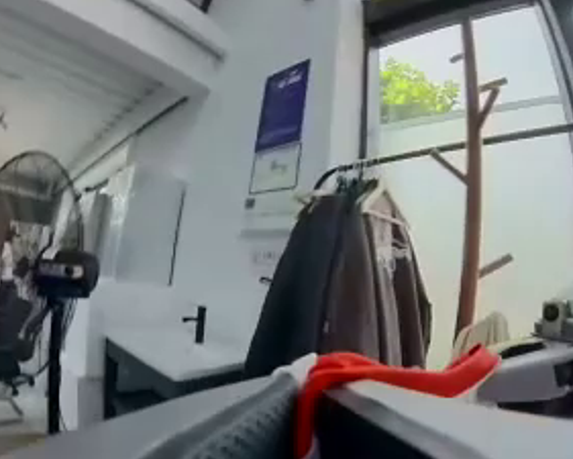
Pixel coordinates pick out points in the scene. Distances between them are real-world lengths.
Input: The spot at (98, 227) and the spot at (500, 402): distance?
Output: 2.19m
Input: Let me know how far beyond the spot at (151, 325) the spot at (100, 166) sits along the viewing direction.
Output: 1.84m
Input: How far back from the lens is the spot at (549, 358)?
Output: 0.17m
